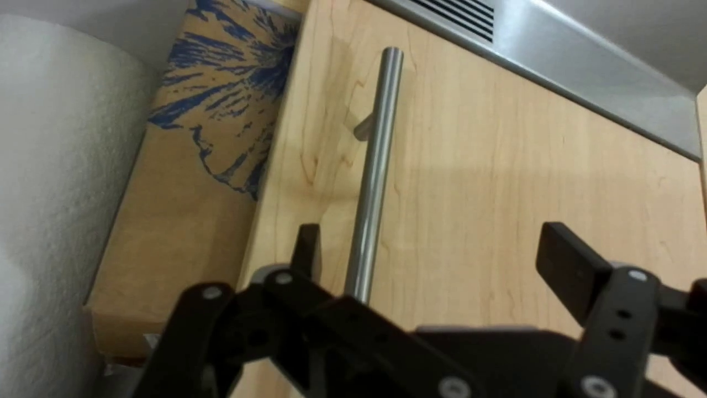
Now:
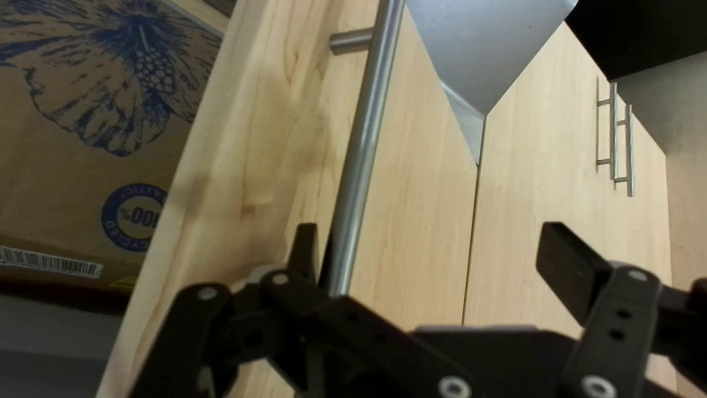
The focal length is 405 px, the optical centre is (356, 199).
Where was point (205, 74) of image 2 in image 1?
hidden
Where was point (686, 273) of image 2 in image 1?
out of view
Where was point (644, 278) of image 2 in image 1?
on the gripper
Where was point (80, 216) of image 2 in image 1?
hidden
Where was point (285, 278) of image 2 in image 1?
on the gripper
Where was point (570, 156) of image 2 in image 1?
out of view
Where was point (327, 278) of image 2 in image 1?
moved
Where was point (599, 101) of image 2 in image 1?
out of view
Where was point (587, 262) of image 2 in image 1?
on the gripper
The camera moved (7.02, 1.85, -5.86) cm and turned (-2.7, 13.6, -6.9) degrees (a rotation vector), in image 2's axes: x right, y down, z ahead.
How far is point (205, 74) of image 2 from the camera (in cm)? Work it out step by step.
Match in image 1: hidden, so can't triangulate
Depth: about 30.6 cm
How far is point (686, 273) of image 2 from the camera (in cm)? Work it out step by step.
Match in image 1: out of view, so can't triangulate
Depth: about 94.4 cm
